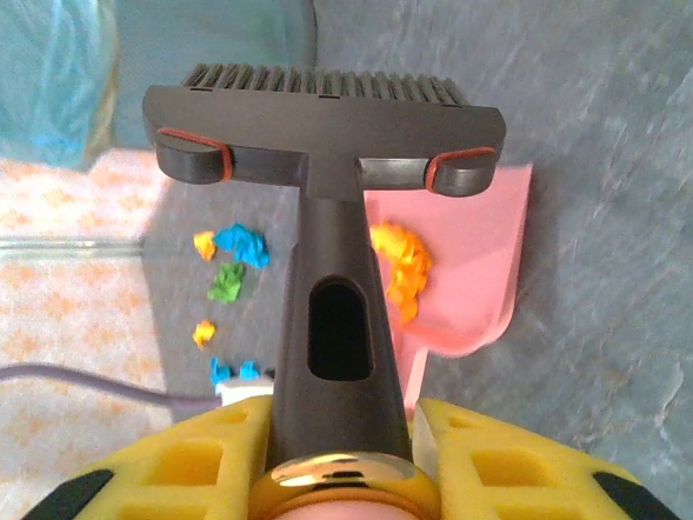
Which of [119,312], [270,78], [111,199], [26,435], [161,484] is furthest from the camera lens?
[119,312]

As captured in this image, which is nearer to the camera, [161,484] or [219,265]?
[161,484]

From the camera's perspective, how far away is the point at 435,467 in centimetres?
7.0

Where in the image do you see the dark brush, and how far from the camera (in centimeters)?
(321,134), 16.0 centimeters

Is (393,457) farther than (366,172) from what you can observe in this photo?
No

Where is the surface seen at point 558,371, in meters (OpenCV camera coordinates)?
(0.130, 0.068, 0.281)

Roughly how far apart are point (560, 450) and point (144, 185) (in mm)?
902

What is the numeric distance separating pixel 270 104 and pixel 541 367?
0.231 m

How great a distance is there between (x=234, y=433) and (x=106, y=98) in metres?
0.375

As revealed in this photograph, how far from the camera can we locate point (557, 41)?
27.4 centimetres

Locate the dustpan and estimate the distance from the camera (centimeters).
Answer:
(471,265), 32.4 centimeters

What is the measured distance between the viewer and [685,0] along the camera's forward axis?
0.224 m

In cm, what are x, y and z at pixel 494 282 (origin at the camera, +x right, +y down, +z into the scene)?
(9.9, 1.5, 30.6)

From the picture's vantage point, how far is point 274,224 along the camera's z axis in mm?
542

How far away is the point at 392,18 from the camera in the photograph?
382mm

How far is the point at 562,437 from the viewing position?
28.1cm

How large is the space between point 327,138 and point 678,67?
7.71 inches

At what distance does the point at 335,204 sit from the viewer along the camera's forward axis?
0.126 m

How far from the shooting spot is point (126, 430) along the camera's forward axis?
2.765 ft
